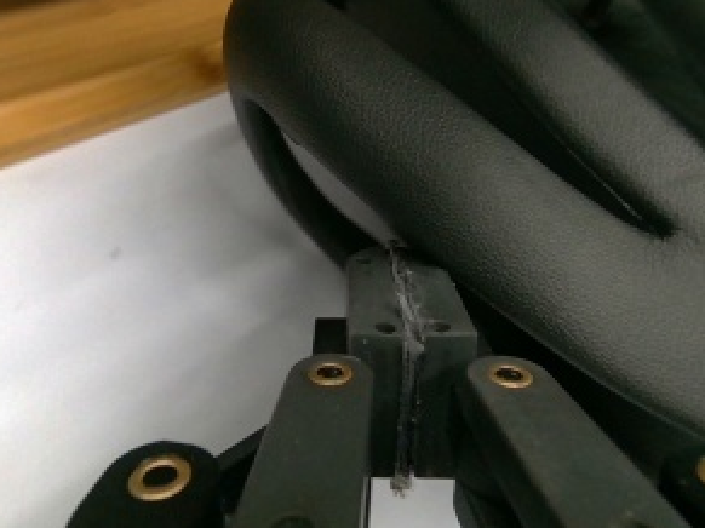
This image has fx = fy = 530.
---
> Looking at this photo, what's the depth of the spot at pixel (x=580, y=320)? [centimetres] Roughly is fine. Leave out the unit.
9
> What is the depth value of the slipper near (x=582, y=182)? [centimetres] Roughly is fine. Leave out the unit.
9
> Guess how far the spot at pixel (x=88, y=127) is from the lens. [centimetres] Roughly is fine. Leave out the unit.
20
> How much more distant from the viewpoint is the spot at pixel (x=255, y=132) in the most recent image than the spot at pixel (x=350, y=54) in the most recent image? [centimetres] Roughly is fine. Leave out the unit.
5
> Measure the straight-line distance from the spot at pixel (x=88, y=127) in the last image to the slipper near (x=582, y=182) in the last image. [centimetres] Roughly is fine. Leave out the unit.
18
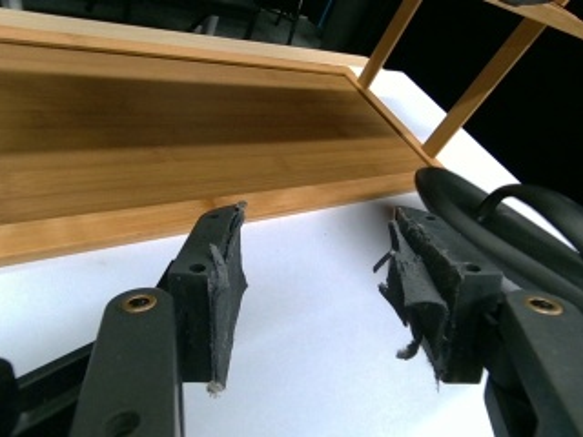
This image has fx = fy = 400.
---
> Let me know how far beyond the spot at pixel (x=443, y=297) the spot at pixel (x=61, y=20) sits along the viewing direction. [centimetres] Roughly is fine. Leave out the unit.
29
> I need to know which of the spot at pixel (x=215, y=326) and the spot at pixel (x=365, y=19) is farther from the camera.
spot at pixel (x=365, y=19)
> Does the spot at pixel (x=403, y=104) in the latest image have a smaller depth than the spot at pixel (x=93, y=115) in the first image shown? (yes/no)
No
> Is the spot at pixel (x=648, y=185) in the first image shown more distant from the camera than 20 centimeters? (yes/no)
No
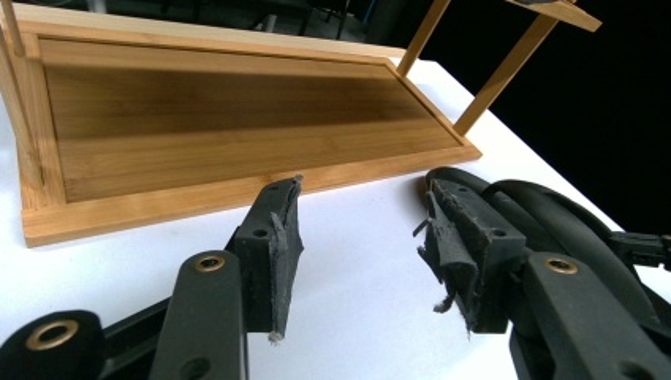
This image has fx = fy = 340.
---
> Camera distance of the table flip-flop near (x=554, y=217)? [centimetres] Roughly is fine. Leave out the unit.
29
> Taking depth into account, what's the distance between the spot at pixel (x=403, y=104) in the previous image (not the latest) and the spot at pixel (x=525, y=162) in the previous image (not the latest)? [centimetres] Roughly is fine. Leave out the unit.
84
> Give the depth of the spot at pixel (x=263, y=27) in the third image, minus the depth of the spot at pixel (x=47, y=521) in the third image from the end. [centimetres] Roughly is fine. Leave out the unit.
167
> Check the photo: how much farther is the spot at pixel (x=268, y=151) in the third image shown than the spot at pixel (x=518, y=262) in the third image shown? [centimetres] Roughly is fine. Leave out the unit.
23
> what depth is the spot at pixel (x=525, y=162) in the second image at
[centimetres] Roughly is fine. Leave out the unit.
121
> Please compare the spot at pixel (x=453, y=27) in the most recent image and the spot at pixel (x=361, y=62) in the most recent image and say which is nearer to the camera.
spot at pixel (x=361, y=62) in the most recent image
